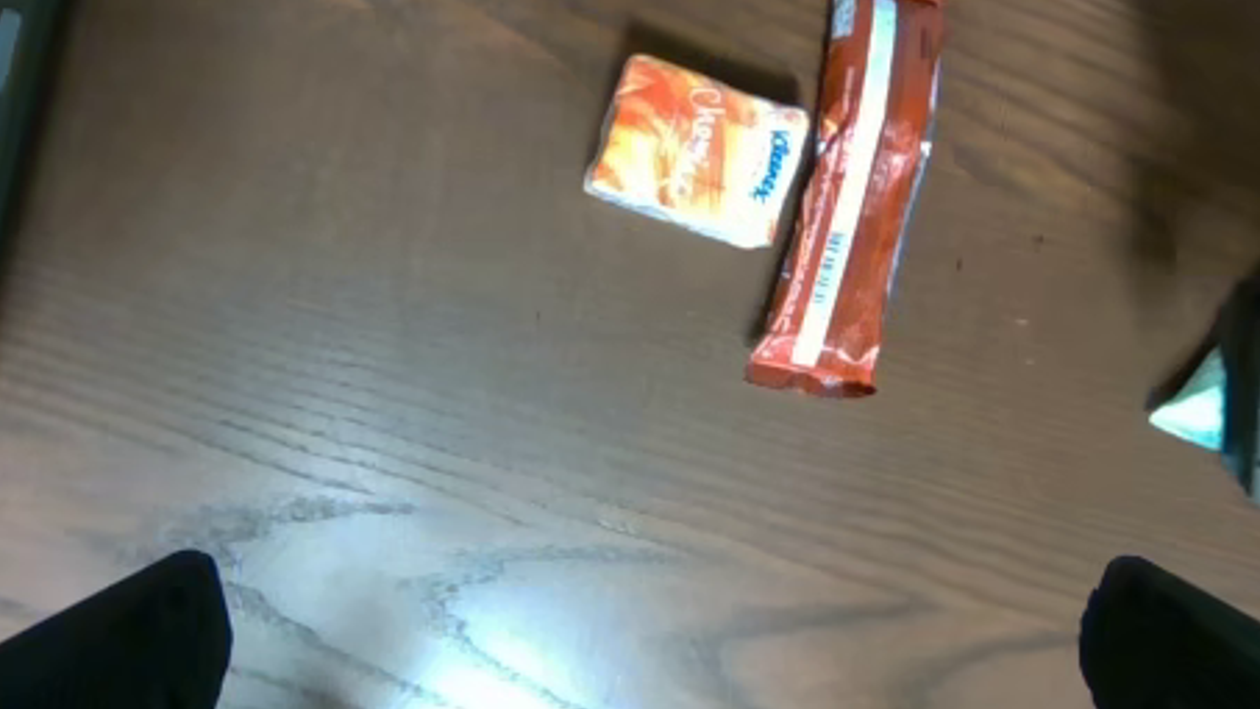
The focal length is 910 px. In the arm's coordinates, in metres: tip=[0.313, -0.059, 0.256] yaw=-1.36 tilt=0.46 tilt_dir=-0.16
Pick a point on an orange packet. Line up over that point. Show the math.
Orange packet: at (819, 346)
Where the gripper would land: (530, 353)
Offset right in the image ≈ 0.108 m
Offset up in the image ≈ 0.004 m
Image right, in the arm's axes = (cos(yaw), sin(yaw)) = (cos(-1.36), sin(-1.36)) = (0.209, -0.978)
Image up, in the arm's axes = (-sin(yaw), cos(yaw)) = (0.978, 0.209)
Move = offset right · image right + offset up · image up = 0.108 · (0.209, -0.978) + 0.004 · (0.978, 0.209) = (0.026, -0.105) m
New position = tip + move = (0.313, -0.059) + (0.026, -0.105) = (0.339, -0.164) m
Length of the move = √(0.026² + (-0.105)²) = 0.108 m
Lined up to begin with (within 0.02 m)? 0.108 ≥ 0.02, so no
